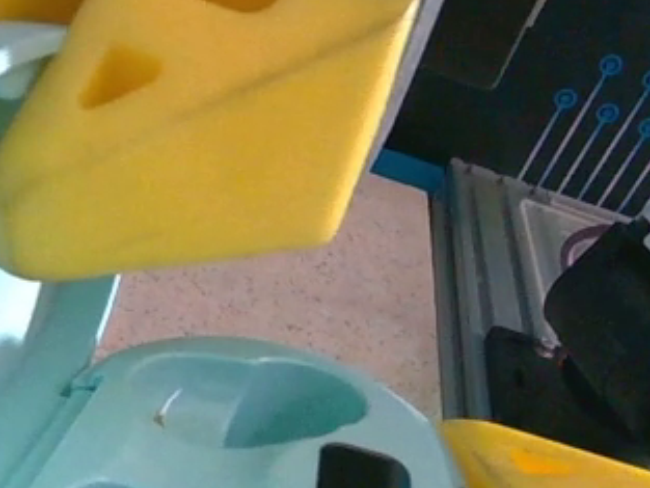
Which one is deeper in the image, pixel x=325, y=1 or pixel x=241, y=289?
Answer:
pixel x=241, y=289
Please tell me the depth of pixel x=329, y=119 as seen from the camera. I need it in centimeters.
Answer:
about 6.8cm
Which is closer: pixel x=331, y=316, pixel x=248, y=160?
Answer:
pixel x=248, y=160
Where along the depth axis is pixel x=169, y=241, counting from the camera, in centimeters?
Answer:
about 7.1cm
